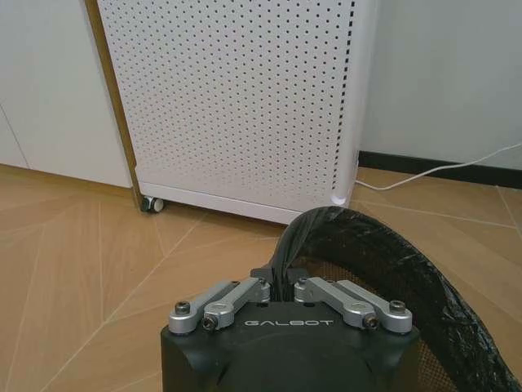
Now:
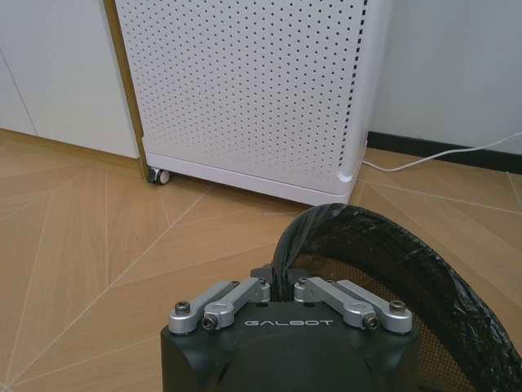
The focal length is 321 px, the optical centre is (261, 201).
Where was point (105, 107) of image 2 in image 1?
[98, 138]
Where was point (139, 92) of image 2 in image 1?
[132, 123]
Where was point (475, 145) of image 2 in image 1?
[465, 161]
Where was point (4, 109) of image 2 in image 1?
out of view
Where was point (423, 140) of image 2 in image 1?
[413, 158]
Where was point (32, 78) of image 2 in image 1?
[24, 113]
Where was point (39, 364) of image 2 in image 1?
out of view
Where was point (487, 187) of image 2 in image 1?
[478, 201]
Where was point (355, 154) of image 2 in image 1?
[348, 173]
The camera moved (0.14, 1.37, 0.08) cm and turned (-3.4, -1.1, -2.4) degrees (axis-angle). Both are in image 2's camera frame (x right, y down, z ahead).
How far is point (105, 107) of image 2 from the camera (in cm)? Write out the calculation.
Same point in image 1: (98, 138)
Lens distortion: small
With the camera's turn undone = (98, 138) rotated by (3.4, 1.1, 2.4) degrees = (107, 112)
Shift in y = 112 - 107 = 5 px, too small to triangulate
Depth ≈ 82.8 cm
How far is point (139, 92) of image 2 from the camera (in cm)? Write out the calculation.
Same point in image 1: (132, 123)
Lens distortion: small
With the camera's turn undone = (132, 123) rotated by (3.4, 1.1, 2.4) degrees = (141, 98)
Shift in y = 98 - 92 = 6 px, too small to triangulate
Depth ≈ 77.0 cm
